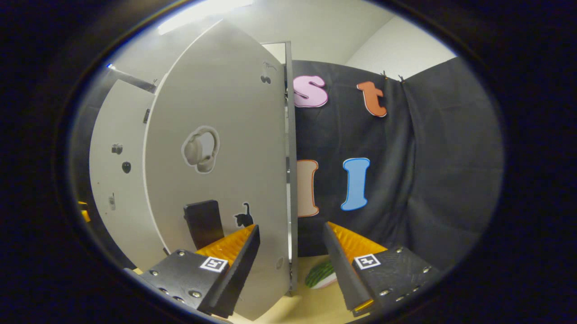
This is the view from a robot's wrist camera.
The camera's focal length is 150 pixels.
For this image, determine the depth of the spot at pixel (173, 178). Looks like 10 cm.
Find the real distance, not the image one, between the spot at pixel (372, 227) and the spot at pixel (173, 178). My estimate is 95 cm.
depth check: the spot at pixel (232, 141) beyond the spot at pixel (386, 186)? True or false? false
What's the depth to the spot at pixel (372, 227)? Close to 70 cm.
